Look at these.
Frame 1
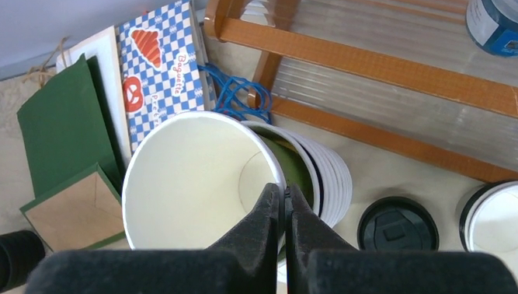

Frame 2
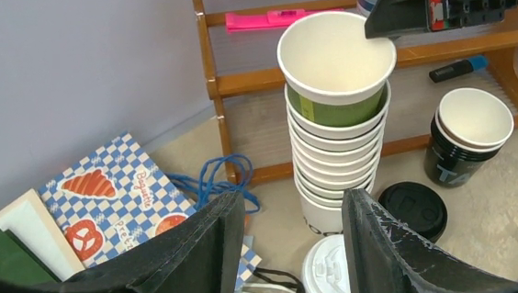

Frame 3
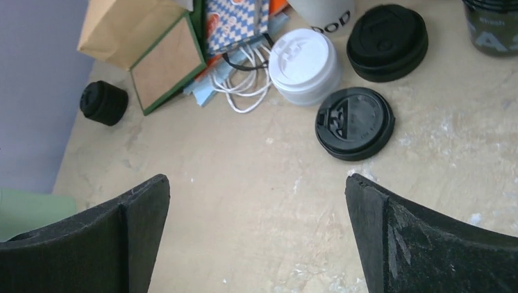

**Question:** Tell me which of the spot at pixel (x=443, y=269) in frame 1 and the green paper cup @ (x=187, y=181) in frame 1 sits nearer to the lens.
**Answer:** The spot at pixel (x=443, y=269) in frame 1.

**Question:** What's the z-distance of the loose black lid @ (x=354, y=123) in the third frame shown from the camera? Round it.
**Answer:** 35 cm.

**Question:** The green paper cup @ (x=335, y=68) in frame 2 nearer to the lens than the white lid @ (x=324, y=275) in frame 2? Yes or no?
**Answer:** Yes.

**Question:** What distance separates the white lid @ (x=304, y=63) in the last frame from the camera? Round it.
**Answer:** 38 cm.

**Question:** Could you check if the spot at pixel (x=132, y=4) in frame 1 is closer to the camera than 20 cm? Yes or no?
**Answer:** No.

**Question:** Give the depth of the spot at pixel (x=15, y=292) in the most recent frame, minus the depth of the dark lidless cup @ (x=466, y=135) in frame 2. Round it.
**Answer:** -37 cm.

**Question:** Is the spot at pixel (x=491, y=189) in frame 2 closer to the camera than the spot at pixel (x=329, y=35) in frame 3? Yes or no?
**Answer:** No.

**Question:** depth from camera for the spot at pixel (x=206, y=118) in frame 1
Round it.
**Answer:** 16 cm.

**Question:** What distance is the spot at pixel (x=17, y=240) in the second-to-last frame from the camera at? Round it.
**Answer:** 50 cm.

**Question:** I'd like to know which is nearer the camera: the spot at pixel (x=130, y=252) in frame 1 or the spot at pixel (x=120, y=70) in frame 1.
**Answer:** The spot at pixel (x=130, y=252) in frame 1.

